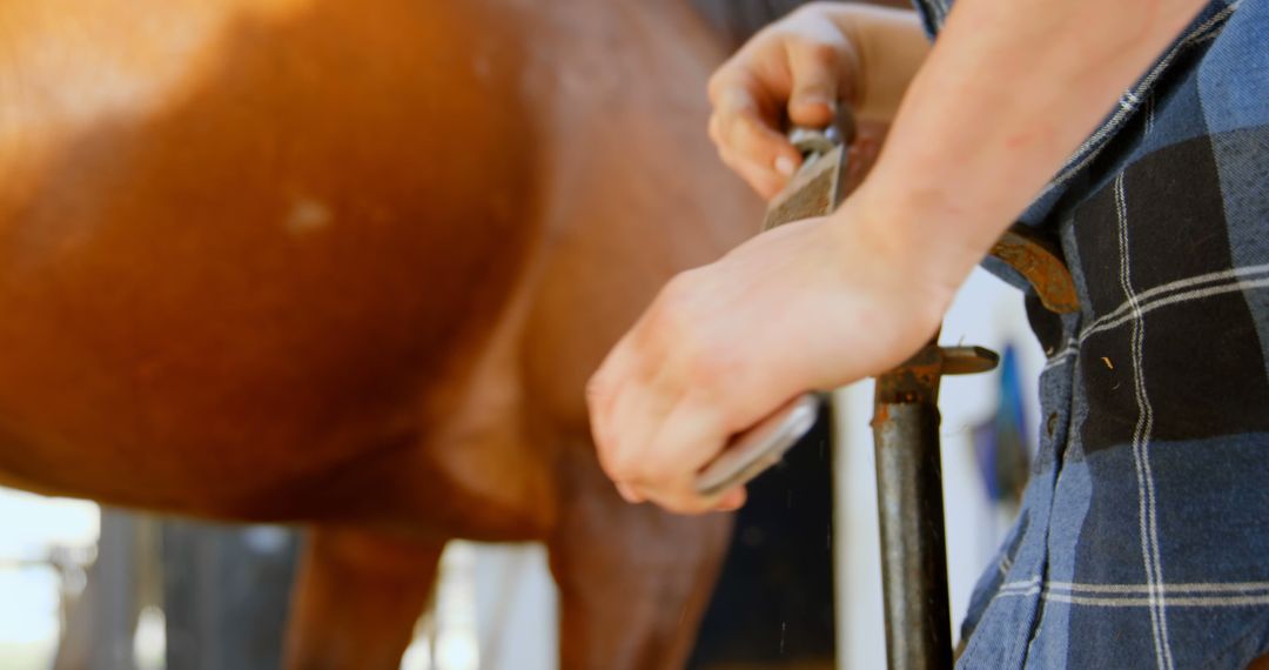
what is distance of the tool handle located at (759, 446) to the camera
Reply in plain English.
The estimated depth of the tool handle located at (759, 446) from the camera is 0.528 m.
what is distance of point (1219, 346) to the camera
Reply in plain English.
The estimated depth of point (1219, 346) from the camera is 0.604 m.
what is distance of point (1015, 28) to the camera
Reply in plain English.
The estimated depth of point (1015, 28) from the camera is 0.522 m.
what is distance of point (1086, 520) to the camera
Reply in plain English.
The estimated depth of point (1086, 520) from the camera is 0.655 m.
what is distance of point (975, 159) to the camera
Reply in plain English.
The estimated depth of point (975, 159) from the camera is 0.529 m.
